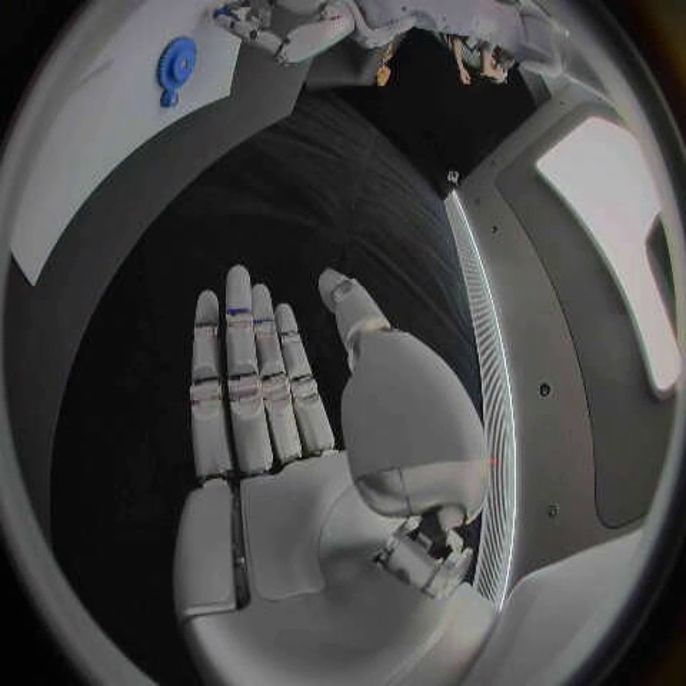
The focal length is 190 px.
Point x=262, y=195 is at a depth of 68.9 centimeters.
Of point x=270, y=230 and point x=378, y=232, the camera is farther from point x=378, y=232.
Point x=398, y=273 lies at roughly 98.9 centimeters from the camera.
